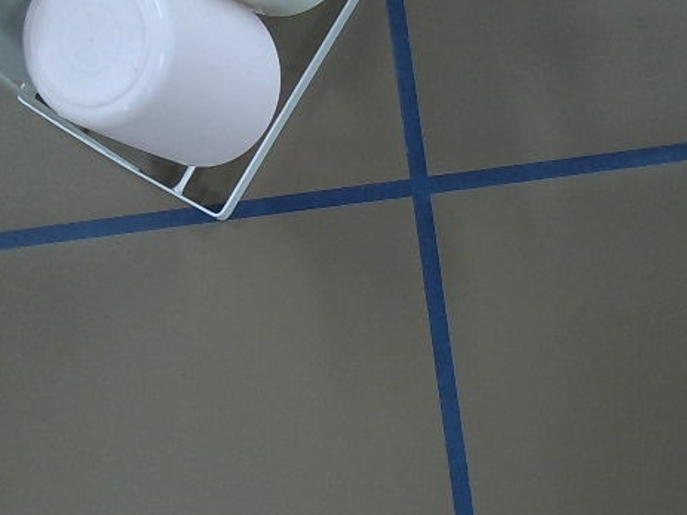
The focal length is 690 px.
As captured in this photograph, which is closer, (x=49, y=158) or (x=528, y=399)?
(x=528, y=399)

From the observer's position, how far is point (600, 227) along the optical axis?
14.86 inches

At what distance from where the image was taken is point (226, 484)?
0.375m

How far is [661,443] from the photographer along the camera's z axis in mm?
366

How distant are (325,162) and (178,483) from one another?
19.4cm

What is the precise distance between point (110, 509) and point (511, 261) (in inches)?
10.14

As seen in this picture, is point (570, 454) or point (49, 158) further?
point (49, 158)

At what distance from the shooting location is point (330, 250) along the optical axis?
38.3cm

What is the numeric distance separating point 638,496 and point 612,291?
11.1 cm

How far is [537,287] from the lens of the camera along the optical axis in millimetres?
376

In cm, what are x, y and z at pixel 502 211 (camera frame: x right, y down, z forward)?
(8.8, -2.5, 38.1)

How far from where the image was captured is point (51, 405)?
38.3cm

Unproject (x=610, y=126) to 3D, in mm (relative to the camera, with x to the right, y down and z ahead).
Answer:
(149, -73, 382)

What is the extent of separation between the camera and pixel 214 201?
387 millimetres

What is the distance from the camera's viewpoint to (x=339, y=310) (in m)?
0.380

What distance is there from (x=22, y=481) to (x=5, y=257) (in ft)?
0.407

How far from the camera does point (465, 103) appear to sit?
38.7 cm

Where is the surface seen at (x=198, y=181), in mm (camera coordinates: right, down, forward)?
(-81, -42, 388)

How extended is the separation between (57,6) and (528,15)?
0.258 meters

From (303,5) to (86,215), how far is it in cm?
17.6
